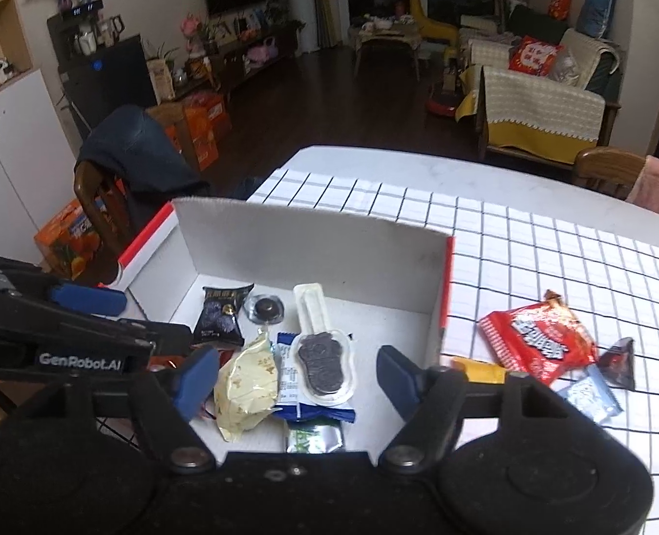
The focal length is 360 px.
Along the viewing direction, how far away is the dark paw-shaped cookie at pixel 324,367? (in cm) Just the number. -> 28.1
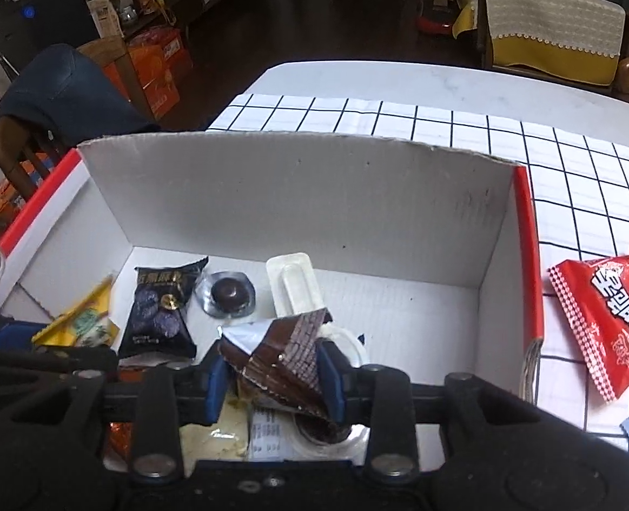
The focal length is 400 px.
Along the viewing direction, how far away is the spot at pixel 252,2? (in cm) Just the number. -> 301.2
